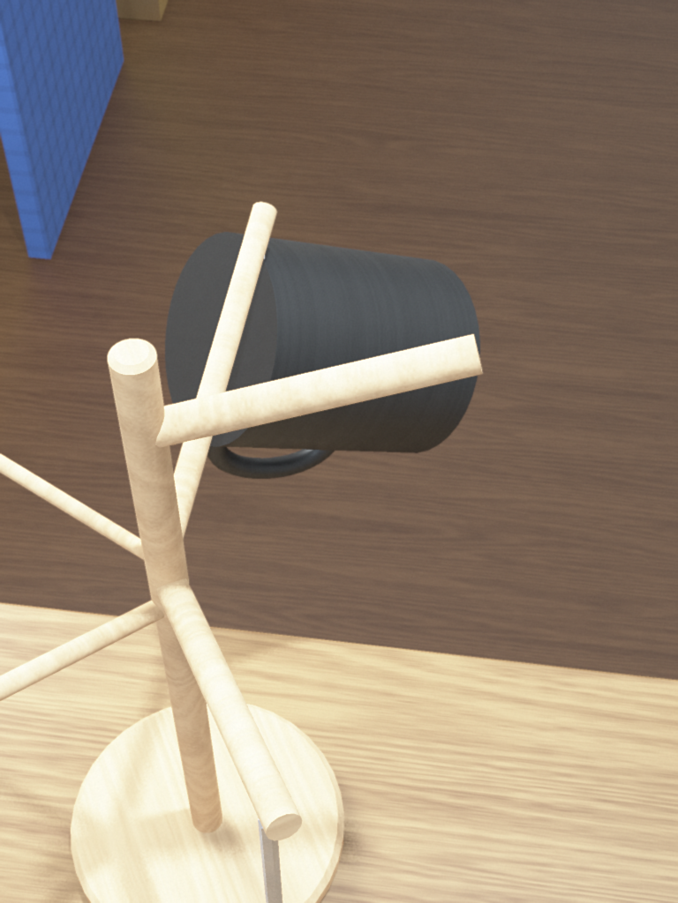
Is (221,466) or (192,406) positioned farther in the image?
(221,466)

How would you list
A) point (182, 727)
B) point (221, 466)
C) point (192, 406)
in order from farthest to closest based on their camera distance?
point (221, 466) > point (182, 727) > point (192, 406)

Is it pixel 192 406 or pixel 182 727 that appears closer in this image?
pixel 192 406

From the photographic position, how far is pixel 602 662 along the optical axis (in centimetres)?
161.1

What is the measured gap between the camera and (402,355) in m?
0.429

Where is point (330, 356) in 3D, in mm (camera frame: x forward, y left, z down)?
(572, 3, -38)

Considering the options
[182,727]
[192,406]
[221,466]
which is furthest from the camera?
[221,466]

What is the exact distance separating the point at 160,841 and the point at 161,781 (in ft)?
0.099

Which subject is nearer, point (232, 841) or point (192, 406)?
point (192, 406)

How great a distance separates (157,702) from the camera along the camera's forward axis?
724 millimetres

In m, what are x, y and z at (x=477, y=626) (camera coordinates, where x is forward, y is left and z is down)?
(1.641, -0.159, 0.202)

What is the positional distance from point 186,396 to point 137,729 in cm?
18.6

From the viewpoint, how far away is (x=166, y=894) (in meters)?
0.647

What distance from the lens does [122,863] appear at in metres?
0.656

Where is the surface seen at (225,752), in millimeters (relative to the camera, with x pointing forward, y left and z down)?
(691, 55, 146)

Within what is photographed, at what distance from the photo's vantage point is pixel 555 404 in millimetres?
1851

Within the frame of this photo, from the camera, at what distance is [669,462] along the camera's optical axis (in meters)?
1.792

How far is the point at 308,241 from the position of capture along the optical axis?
204.2cm

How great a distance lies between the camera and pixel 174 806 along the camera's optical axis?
673mm

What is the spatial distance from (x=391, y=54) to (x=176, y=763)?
182.4cm

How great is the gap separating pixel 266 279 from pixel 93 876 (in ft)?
0.953

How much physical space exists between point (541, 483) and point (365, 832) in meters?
1.125

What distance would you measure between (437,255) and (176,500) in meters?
1.593
